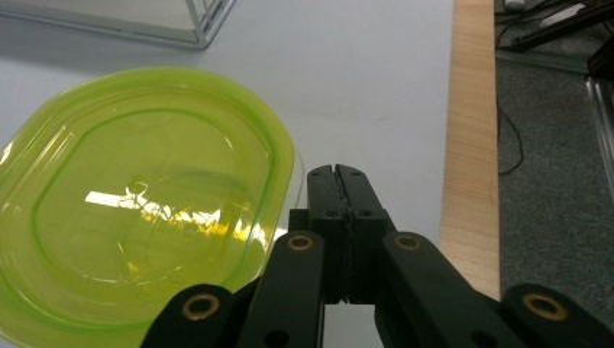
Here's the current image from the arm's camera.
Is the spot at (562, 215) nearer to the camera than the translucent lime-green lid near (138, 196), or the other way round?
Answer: I'd say the translucent lime-green lid near (138, 196).
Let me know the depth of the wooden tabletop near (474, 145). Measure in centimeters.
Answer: Around 20.8 cm.
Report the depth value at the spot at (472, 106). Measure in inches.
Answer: Maybe 8.8 in.
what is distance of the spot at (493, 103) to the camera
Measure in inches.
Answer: Looks like 8.9 in.
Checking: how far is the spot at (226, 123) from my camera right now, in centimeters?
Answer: Its depth is about 18.7 cm.
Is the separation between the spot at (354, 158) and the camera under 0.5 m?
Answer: Yep
